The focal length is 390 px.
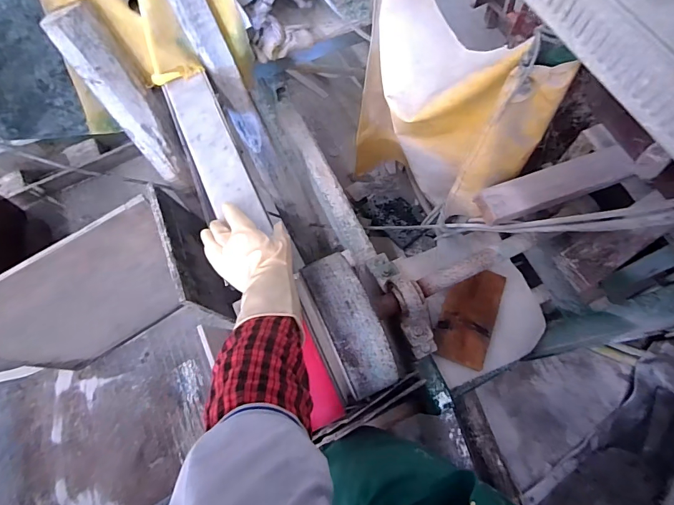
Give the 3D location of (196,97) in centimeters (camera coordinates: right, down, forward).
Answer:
(-27.1, -30.0, 76.3)

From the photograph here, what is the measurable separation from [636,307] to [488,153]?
0.35 metres

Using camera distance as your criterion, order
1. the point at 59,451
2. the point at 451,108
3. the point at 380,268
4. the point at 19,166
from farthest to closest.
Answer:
the point at 19,166 → the point at 59,451 → the point at 380,268 → the point at 451,108

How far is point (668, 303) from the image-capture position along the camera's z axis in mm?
556

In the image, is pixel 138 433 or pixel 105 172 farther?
pixel 105 172

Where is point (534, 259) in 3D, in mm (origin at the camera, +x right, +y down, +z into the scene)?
(522, 19, 1012)

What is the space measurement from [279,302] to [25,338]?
2.764 feet

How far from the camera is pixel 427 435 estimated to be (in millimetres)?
1247

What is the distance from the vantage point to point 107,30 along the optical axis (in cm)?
70.7

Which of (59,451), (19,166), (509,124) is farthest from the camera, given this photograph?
(19,166)

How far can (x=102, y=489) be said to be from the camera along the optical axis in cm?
115.7

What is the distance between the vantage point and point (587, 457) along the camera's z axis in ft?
3.98

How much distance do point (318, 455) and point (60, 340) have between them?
1.07 metres

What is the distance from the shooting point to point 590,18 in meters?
0.28

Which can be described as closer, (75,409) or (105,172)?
(75,409)

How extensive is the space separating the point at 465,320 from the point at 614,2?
0.77 m

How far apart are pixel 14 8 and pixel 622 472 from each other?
70.36 inches

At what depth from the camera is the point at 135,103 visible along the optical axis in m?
0.78

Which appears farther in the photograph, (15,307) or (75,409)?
(75,409)

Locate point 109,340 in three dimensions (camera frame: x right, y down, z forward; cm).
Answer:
(-70.6, 27.4, 123.9)

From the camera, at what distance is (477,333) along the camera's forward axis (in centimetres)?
91.9

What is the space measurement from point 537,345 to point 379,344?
0.47m

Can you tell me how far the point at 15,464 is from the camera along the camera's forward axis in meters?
1.17
